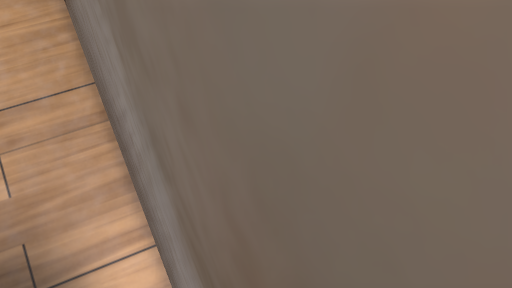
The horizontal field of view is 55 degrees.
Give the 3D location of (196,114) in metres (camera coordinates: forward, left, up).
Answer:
(0.205, 0.025, 0.012)

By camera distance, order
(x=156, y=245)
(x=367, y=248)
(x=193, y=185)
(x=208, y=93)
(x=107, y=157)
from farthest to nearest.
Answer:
(x=107, y=157)
(x=156, y=245)
(x=193, y=185)
(x=208, y=93)
(x=367, y=248)

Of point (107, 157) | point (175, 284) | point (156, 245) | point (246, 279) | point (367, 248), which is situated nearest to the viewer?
point (367, 248)

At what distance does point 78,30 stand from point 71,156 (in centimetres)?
33.9

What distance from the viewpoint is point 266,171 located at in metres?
0.139

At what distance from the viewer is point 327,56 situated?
84mm

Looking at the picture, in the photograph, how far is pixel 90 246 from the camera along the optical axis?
123.5 cm

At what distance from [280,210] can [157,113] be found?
7.96 inches

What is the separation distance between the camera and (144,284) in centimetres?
121.4

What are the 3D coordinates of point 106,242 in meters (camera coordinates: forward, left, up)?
(1.244, 0.382, -0.252)

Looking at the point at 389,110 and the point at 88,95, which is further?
the point at 88,95

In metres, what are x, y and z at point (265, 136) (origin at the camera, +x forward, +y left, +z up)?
(0.130, -0.003, 0.002)

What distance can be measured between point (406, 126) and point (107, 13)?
1.261 ft

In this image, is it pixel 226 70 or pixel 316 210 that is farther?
pixel 226 70

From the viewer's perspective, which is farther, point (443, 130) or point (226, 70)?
point (226, 70)

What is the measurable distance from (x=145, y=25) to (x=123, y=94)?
313 mm

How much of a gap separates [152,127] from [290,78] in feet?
0.966

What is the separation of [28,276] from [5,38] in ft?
2.350

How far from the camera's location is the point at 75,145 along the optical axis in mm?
1341

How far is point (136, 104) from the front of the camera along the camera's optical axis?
442 mm

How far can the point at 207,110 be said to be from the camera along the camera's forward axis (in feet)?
0.601

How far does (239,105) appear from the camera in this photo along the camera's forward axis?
0.142 m

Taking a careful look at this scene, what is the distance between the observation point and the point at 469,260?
0.217ft
